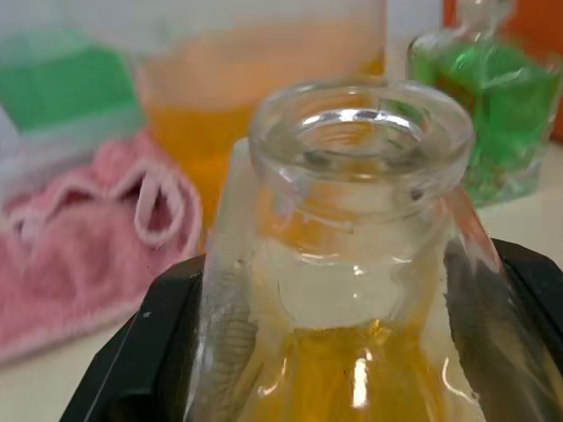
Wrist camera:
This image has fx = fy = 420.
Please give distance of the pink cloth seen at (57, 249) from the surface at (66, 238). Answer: About 0.8 centimeters, straight-line.
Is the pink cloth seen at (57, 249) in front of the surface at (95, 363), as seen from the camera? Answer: No
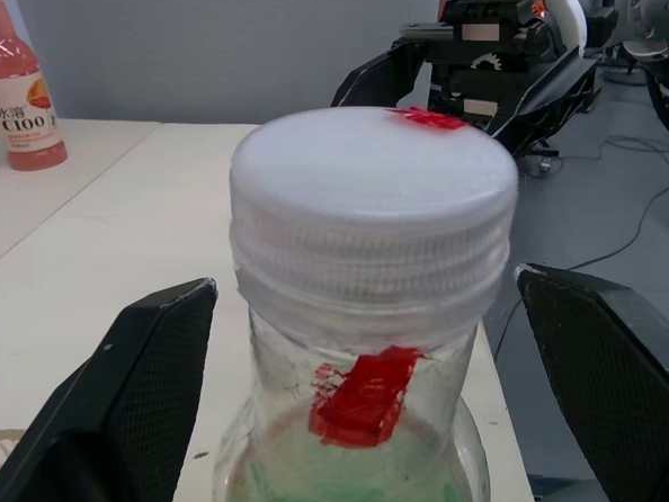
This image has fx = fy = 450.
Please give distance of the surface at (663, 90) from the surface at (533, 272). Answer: About 31.9 centimeters, straight-line.
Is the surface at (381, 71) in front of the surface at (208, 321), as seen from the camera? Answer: No
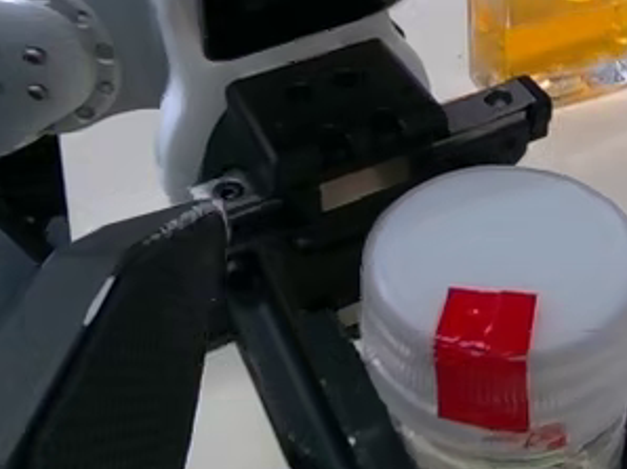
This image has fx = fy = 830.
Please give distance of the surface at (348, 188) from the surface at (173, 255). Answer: About 6.9 centimeters, straight-line.
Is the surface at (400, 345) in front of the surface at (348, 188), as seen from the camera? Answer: Yes
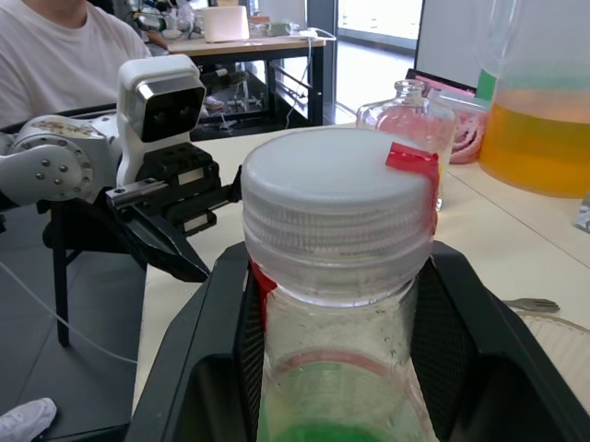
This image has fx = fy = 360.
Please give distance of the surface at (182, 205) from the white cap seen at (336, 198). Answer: About 19.5 centimeters, straight-line.
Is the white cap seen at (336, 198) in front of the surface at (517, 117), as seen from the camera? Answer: Yes
